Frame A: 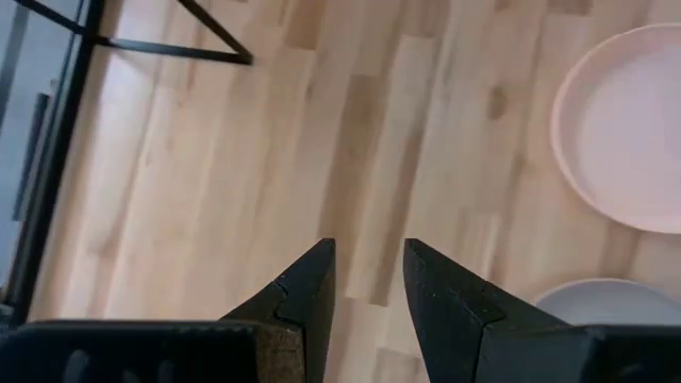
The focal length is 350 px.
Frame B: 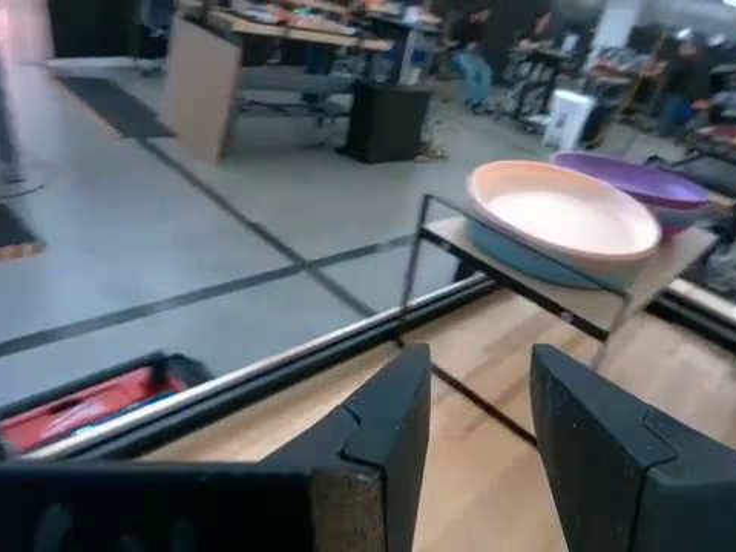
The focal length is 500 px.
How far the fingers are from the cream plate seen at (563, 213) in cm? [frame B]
The straight-line distance between the gripper tips and the cream plate seen at (563, 213) is 40.2 centimetres.
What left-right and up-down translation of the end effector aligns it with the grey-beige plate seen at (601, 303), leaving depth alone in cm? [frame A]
You point straight at the grey-beige plate seen at (601, 303) after moving 22.8 centimetres to the right and 14.7 centimetres down.
